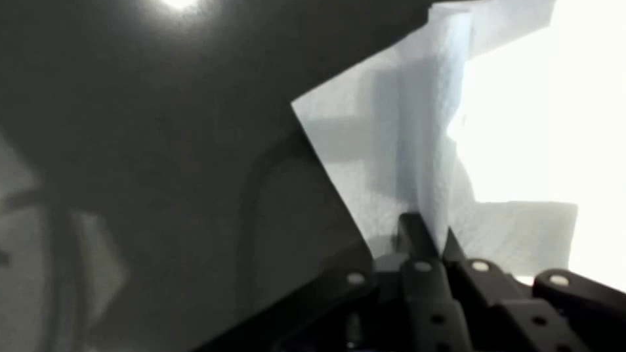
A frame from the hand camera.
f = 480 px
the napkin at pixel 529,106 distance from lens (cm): 15.5
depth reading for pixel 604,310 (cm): 10.4
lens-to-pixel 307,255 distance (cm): 17.4
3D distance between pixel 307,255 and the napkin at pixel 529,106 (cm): 9.1
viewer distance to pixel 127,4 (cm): 15.9
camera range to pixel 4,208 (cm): 17.7
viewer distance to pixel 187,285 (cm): 17.9
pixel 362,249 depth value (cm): 17.2
